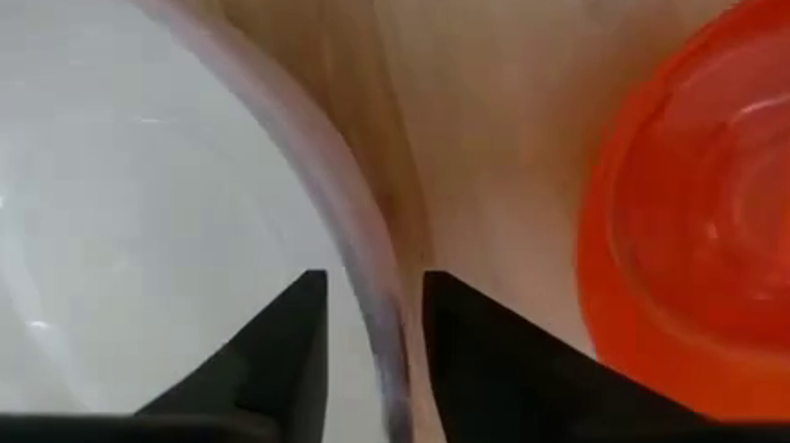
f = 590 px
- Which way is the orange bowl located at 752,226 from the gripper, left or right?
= right
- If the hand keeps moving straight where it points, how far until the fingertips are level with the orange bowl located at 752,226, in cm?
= 4.7
